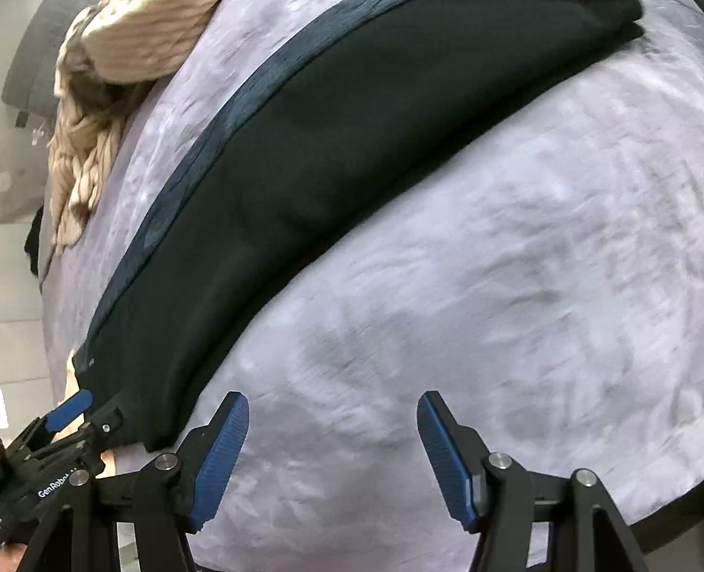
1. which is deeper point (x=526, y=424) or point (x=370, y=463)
Point (x=370, y=463) is the farther one.
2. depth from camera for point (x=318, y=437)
Approximately 15.9 cm.
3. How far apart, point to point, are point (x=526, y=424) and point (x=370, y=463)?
About 8.1 cm.
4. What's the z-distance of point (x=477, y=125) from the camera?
13.0 cm.
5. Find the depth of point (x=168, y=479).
Point (x=168, y=479) sits about 5.7 cm away.
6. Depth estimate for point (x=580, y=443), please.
Somewhere near 9.6 cm.
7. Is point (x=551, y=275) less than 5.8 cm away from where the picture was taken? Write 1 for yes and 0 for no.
0
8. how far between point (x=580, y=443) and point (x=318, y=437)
13.3 cm or so.
